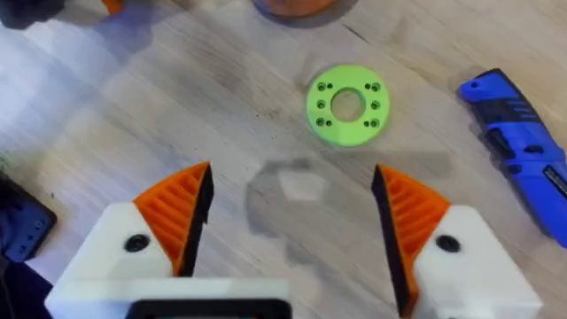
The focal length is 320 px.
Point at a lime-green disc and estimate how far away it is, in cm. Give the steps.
Position in the image: (347, 105)
Endpoints: (306, 105), (389, 105)
Apparent span = 389 - 306 = 83 px
Real span: about 8.8 cm
Distance = focal length * real span / apparent span = 320 * 8.8 / 83 = 33.9 cm
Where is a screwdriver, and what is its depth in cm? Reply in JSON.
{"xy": [518, 142], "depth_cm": 31.9}
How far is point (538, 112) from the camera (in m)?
0.352
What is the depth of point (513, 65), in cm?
35.4
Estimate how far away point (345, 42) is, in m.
0.368
